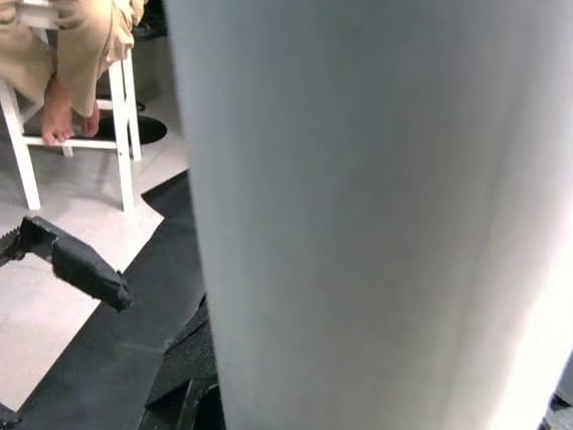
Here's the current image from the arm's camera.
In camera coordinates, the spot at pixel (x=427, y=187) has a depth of 4.0 centimeters.
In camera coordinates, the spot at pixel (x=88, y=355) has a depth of 25.2 centimeters.
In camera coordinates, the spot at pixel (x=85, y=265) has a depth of 24.4 centimeters.
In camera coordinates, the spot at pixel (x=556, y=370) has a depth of 5.6 centimeters.
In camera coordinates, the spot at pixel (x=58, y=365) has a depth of 24.5 centimeters.
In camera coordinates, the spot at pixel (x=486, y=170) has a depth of 3.9 centimeters.
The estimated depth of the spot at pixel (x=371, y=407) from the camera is 5.2 centimeters.
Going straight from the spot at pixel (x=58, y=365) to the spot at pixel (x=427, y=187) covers 27.0 centimeters.
